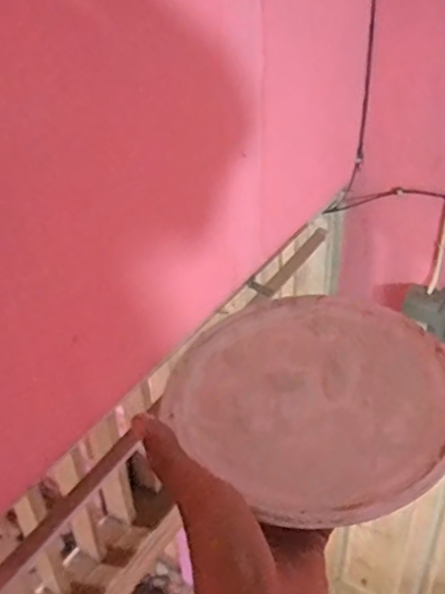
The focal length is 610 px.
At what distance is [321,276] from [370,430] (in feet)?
3.234

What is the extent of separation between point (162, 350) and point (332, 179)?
0.507 meters

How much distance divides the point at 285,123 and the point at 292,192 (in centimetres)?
11.8

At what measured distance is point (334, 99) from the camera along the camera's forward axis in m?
1.046

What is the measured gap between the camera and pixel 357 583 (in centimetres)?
184.0

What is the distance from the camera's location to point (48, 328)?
0.580 m

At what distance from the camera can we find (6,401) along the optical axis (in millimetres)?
571

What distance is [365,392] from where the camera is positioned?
0.368m

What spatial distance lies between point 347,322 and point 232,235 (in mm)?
415

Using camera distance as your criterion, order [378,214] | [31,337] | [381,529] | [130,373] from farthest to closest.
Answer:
[381,529] → [378,214] → [130,373] → [31,337]

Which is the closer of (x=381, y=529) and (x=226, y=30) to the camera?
(x=226, y=30)

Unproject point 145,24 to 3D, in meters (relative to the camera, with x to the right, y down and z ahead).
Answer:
(-0.071, -0.254, 0.561)

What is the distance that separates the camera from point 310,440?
1.134ft

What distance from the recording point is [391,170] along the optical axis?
3.694ft

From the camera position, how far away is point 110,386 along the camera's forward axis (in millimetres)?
691

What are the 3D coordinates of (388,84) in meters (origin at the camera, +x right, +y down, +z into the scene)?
(0.293, -0.376, 1.038)

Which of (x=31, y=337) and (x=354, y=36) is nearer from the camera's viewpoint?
(x=31, y=337)

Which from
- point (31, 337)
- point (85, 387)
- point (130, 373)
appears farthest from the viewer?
point (130, 373)

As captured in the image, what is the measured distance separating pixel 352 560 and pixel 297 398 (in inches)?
63.64

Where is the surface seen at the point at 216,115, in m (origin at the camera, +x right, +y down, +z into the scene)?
(-0.006, -0.211, 0.701)

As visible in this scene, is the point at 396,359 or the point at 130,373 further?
the point at 130,373

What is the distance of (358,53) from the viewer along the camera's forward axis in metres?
1.027

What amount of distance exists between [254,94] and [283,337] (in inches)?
17.50
